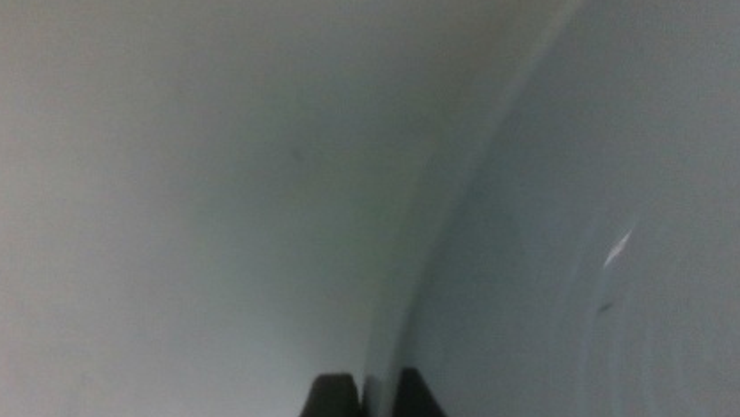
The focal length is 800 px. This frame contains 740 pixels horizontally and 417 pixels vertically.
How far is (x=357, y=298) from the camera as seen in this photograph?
0.484 ft

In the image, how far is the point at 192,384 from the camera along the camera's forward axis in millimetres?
144

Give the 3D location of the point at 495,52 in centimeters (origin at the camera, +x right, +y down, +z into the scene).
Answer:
(2.1, -2.6, 13.6)

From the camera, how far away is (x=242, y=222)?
0.450 feet

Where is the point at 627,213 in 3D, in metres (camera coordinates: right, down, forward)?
(0.041, 0.001, 0.128)

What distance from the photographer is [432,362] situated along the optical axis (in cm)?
12.8

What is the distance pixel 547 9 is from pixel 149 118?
6.5 centimetres

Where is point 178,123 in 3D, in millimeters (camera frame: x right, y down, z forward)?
(-31, -14, 129)

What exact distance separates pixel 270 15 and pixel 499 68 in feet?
0.122

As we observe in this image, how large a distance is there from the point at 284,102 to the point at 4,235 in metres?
0.049

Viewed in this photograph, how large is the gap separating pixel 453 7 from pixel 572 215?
1.54 inches

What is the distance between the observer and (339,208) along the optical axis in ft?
0.457

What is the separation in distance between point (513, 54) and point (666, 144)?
0.027 metres

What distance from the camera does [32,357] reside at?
13.4 cm

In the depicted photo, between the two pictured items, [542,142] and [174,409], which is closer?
[542,142]

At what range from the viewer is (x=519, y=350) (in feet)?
0.432

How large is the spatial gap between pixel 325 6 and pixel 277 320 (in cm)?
5.6

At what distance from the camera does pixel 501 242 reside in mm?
124

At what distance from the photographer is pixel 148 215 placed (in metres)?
0.132

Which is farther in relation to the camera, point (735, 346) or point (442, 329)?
point (735, 346)
